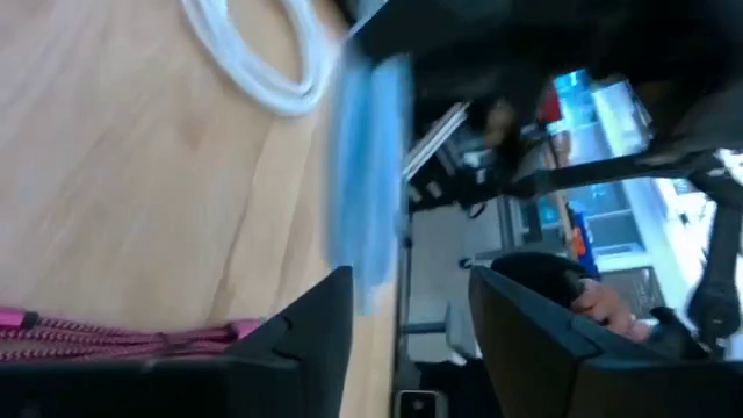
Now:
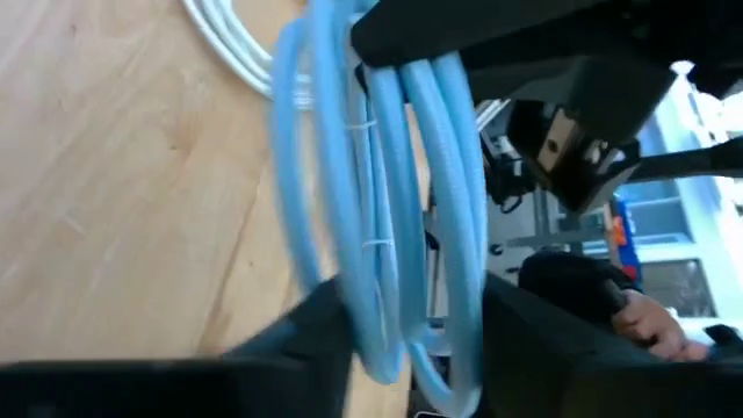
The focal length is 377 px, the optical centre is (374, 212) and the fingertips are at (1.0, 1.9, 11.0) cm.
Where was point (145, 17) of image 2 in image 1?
[157, 29]
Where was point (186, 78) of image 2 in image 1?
[192, 81]
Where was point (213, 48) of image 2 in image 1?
[211, 54]
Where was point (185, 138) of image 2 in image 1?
[193, 133]
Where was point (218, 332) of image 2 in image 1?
[225, 305]
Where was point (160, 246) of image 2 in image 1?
[176, 224]
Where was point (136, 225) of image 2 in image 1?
[156, 205]
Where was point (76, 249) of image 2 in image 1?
[109, 221]
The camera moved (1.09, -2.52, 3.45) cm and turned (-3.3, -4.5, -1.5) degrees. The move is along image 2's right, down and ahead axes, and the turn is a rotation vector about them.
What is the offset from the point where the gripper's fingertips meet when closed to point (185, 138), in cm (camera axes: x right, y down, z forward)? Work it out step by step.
In image 1: (193, 133)
Lens distortion: small
With the camera's turn undone = (193, 133) rotated by (3.3, 4.5, 1.5) degrees = (228, 109)
Disparity in x = 228 - 185 = 43 px
Pixels from centre = 228 - 374 = -146 px
Depth = (focal length · move right - pixels from centre · move ahead) / disparity = (377 · 1.09 - (-146) · 3.45) / 43 = (410.93 - (-503.7)) / 43 = 914.63 / 43 = 21.3 cm
Right of the camera = (x - centre x) · depth / focal length = (185 - 374) · 21.3 / 377 = -10.7 cm
Down from the camera = (y - centre y) · depth / focal length = (138 - 212) · 21.3 / 377 = -4.2 cm
Offset = (right, down, depth) - fingertips = (-10.7, -4.2, 21.3) - (1.0, 1.9, 11.0) = (-11.7, -6.1, 10.3) cm
Between the fingers? no
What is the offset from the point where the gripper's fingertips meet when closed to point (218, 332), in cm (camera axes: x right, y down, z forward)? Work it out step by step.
In image 1: (225, 305)
Lens distortion: small
With the camera's turn undone = (225, 305) rotated by (3.3, 4.5, 1.5) degrees = (258, 277)
Disparity in y = 277 - 332 = -55 px
Pixels from centre = 277 - 212 = 65 px
Depth = (focal length · move down - pixels from centre · move ahead) / disparity = (377 · (-2.52) - 65 · 3.45) / (-55) = (-950.04 - 224.25) / (-55) = -1174.29 / (-55) = 21.4 cm
Right of the camera = (x - centre x) · depth / focal length = (218 - 374) · 21.4 / 377 = -8.9 cm
Down from the camera = (y - centre y) · depth / focal length = (332 - 212) · 21.4 / 377 = 6.8 cm
Offset = (right, down, depth) - fingertips = (-8.9, 6.8, 21.4) - (1.0, 1.9, 11.0) = (-9.9, 4.9, 10.4) cm
Between the fingers? no
